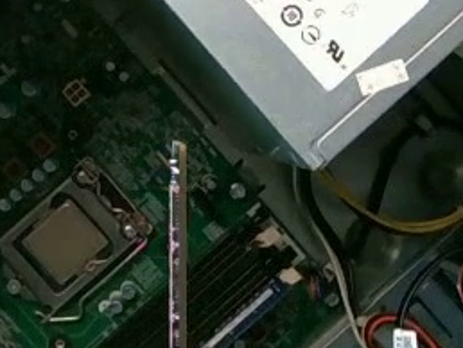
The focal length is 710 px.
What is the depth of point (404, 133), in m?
0.367
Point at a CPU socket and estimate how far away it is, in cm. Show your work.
Position in the image: (87, 228)
Edge pixels: (25, 285), (123, 195)
Apparent size = √((123 - 25)² + (285 - 195)²) = 133 px
True size ≈ 6.5 cm
Depth = focal length × true size / apparent size = 710 × 6.5 / 133 = 34.7 cm
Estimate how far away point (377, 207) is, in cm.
36.5
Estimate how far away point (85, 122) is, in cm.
35.7
